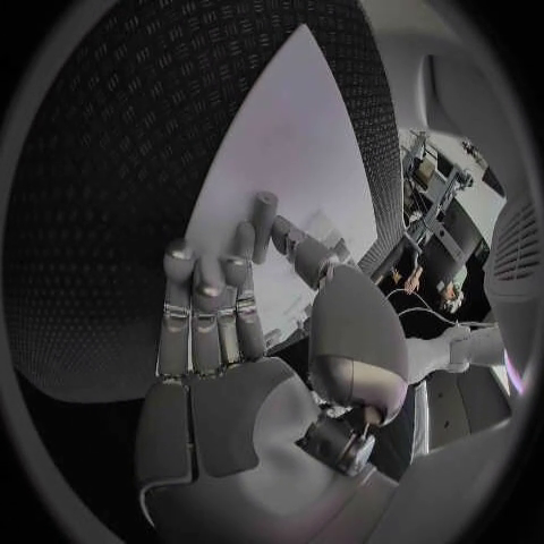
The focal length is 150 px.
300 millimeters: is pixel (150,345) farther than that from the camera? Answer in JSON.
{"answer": false}

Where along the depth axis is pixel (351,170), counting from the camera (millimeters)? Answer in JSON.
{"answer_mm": 131}

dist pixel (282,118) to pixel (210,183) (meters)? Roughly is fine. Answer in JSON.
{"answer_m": 0.06}

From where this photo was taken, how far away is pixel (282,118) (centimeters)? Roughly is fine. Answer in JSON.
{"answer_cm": 8}

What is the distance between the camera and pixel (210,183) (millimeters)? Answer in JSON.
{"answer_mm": 83}

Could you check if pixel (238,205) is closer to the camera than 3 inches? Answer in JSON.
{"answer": false}

